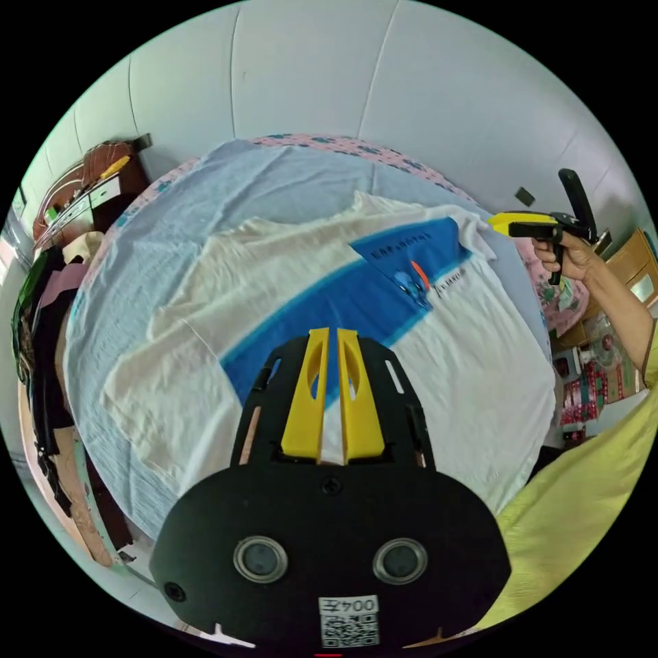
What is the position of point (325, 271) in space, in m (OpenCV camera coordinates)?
(-0.011, -0.110, 0.318)

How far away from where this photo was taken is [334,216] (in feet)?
1.24

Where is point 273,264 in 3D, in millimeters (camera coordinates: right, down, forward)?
(-100, -122, 309)

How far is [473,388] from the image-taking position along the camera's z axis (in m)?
0.29

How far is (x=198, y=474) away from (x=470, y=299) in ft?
1.90

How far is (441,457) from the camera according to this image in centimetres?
24.5

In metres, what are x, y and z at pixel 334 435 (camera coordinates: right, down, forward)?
(0.002, 0.131, 0.235)

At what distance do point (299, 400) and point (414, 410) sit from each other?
0.05 m

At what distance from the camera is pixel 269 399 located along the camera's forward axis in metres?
0.08

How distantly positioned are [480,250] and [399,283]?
1.123 ft

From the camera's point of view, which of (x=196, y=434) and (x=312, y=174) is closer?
(x=196, y=434)

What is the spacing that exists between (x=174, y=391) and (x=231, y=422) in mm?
99

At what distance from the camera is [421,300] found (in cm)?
32.8

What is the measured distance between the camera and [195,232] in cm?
31.8

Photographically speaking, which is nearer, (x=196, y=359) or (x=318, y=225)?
(x=196, y=359)

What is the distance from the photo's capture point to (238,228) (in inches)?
11.91

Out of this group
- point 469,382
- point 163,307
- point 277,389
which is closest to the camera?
point 277,389

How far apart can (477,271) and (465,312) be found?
0.15m

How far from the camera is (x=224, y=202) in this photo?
35.6 centimetres

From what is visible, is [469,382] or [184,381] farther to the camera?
[469,382]

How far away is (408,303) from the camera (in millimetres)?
322

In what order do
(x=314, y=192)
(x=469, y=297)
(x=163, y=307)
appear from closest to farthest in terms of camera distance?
(x=163, y=307) < (x=469, y=297) < (x=314, y=192)

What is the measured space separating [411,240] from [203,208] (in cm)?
50.0
